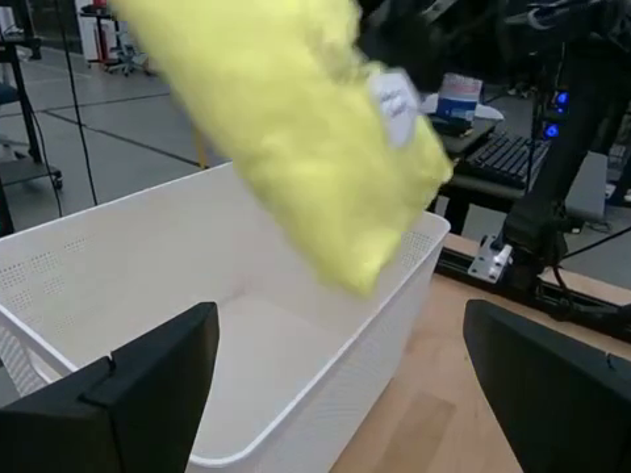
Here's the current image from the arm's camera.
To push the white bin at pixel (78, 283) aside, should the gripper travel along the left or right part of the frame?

Left.

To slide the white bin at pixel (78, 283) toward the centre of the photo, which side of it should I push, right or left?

Left.

